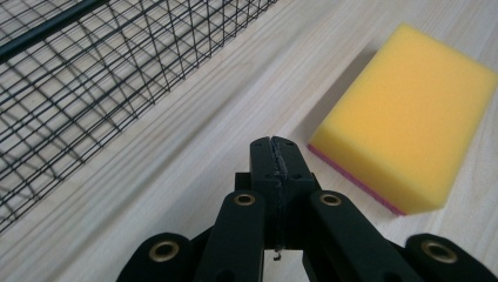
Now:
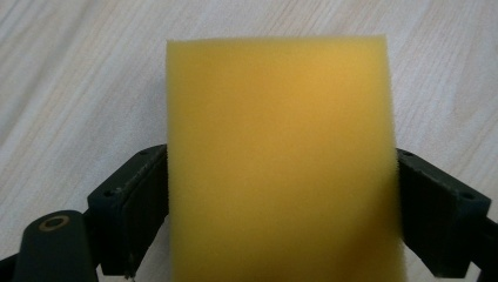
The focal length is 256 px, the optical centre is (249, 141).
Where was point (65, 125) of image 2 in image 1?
[286, 81]
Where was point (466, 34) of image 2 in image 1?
out of view
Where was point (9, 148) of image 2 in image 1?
[255, 87]
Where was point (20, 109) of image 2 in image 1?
[262, 70]
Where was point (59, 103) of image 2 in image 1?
[283, 70]
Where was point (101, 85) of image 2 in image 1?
[307, 65]
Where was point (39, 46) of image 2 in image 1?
[274, 44]
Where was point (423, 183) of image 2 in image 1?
on the gripper
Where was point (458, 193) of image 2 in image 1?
on the gripper
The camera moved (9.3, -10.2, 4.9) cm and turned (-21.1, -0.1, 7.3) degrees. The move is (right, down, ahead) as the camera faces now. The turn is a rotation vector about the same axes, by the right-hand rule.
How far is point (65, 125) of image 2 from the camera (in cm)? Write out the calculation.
Same point in image 1: (286, 81)
Lens distortion: small
Corrected for the turn = (286, 81) rotated by (21.1, 0.1, -7.3) degrees = (277, -39)
Disparity in x = 277 - 65 = 212 px
Pixels from centre = 277 - 249 = 28 px
Depth = (focal length × move right - pixels from centre × move ahead) / disparity = (256 × 9.3 - 28 × 4.9) / 212 = (2380.8 - 137.2) / 212 = 2243.6 / 212 = 10.6 cm
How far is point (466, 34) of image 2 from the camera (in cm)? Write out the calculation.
Same point in image 1: out of view, so can't triangulate
Estimated depth ≈ 11.3 cm
